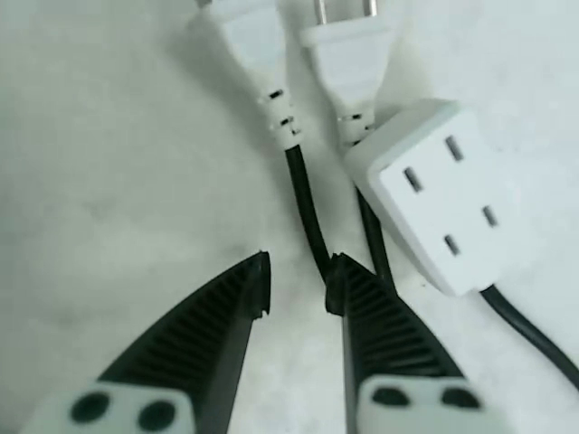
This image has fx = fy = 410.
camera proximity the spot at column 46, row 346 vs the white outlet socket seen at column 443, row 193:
The white outlet socket seen at column 443, row 193
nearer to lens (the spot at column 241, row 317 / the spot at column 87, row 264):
The spot at column 241, row 317
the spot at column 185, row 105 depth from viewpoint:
12 cm
